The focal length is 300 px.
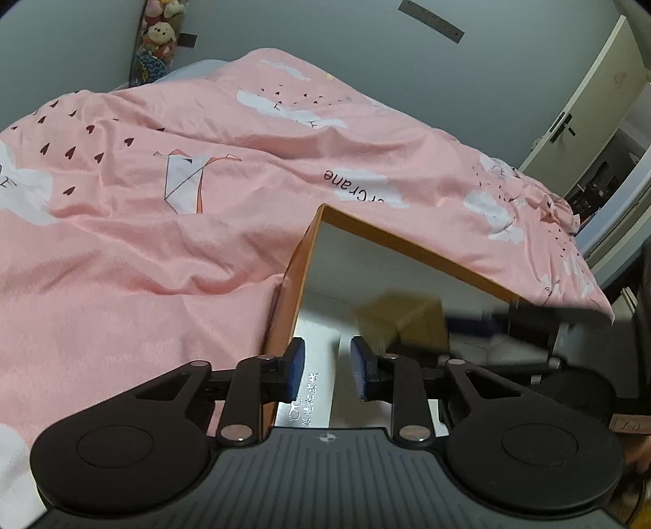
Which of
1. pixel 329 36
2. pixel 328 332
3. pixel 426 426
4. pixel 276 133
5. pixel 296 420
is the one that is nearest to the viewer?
pixel 426 426

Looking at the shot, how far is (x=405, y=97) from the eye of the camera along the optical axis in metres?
1.608

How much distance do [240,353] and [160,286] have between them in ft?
0.277

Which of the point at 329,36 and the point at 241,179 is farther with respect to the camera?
the point at 329,36

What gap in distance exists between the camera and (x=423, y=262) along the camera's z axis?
26.2 cm

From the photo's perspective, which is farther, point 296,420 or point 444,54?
point 444,54

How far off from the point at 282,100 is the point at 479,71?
61.85 inches

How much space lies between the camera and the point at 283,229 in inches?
11.76

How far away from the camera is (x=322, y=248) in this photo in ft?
0.866

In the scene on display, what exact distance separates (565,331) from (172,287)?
11.47 inches

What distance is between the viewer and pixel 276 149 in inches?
16.19

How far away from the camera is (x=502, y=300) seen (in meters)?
0.285

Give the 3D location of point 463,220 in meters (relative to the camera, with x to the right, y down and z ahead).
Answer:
(0.252, -0.096, 0.520)

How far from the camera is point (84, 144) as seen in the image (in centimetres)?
23.1

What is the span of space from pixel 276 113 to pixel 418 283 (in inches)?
15.40

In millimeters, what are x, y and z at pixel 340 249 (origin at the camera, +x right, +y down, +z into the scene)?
(12, -20, 263)

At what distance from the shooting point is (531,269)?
617 mm

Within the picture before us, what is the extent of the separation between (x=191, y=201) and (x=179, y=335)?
16.0 centimetres

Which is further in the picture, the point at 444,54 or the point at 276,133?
the point at 444,54

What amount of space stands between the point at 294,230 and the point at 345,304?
0.095 m

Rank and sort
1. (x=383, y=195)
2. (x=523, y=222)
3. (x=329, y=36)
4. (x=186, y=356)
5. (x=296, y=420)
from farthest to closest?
(x=329, y=36) > (x=523, y=222) > (x=383, y=195) > (x=296, y=420) > (x=186, y=356)

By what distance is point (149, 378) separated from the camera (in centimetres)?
14.5

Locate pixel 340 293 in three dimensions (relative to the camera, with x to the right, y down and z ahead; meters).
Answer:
(0.014, 0.022, 0.314)
